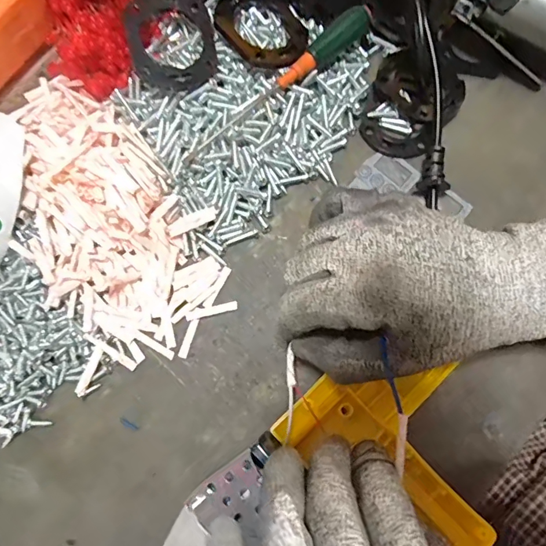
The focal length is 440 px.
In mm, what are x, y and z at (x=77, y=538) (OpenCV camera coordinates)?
(-108, 148, 243)

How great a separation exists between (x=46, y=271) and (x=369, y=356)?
7.32 inches

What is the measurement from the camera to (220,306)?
26.9 cm

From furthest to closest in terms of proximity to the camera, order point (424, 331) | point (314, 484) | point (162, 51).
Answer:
point (162, 51) > point (424, 331) > point (314, 484)

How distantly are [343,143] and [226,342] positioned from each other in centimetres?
14.8

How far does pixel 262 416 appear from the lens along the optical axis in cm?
25.6

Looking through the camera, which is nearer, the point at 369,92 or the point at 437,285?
the point at 437,285

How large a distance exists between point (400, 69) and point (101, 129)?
0.652 ft

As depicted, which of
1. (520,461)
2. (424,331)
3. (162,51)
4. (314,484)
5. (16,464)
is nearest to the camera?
(314,484)

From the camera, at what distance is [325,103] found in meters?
0.290

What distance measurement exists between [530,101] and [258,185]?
7.54 inches

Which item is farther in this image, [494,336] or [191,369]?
[191,369]

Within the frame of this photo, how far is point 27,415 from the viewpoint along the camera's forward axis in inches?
10.11

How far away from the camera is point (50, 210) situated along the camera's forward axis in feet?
0.863

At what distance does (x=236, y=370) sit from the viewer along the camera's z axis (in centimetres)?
26.3

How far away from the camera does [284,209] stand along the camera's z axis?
286 millimetres

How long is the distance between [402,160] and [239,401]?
185 millimetres

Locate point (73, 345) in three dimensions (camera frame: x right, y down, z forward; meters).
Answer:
(-0.116, 0.043, 0.261)

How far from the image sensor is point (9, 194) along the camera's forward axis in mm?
258

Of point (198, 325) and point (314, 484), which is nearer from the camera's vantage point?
point (314, 484)

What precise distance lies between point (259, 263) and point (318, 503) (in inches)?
5.91

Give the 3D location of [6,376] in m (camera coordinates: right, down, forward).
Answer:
(-0.152, 0.060, 0.258)

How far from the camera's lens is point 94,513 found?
0.805 feet
